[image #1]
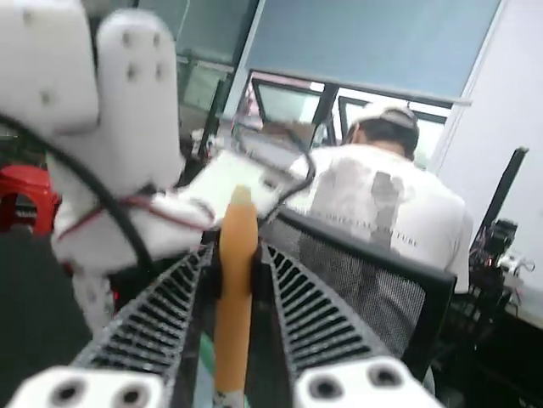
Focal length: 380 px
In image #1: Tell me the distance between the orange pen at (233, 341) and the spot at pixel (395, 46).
Estimated: 202.2 cm.

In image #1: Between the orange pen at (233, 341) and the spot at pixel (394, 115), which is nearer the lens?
the orange pen at (233, 341)

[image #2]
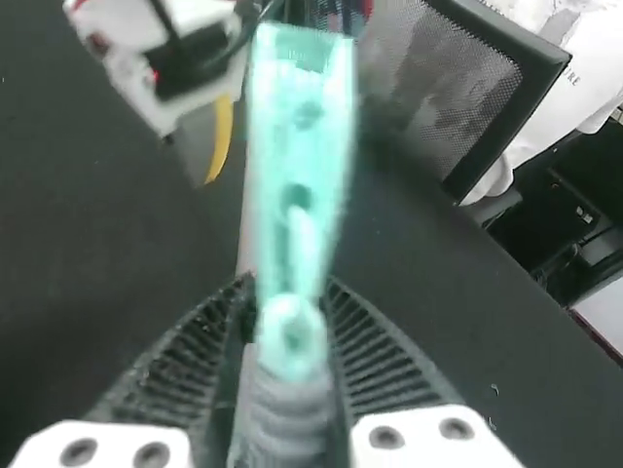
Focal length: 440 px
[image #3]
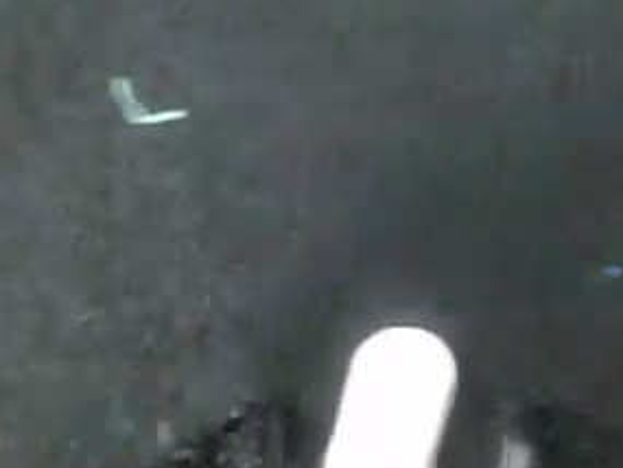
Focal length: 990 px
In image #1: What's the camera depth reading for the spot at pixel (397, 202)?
Its depth is about 73.7 cm.

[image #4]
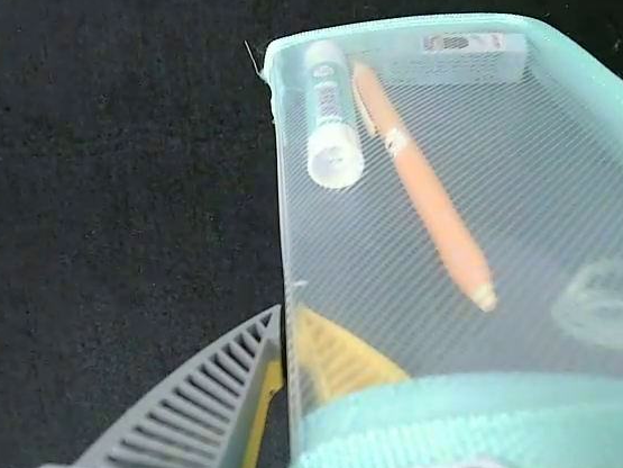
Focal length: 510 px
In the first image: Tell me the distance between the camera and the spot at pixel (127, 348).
Roughly 8.3 cm.

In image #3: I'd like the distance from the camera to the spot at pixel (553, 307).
Approximately 11.4 cm.

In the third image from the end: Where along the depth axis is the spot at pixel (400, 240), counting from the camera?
Approximately 40.7 cm.

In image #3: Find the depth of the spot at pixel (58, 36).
Looks like 11.0 cm.

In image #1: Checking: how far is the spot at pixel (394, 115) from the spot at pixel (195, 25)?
204.4 cm

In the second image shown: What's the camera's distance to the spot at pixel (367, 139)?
The depth is 49.8 cm.

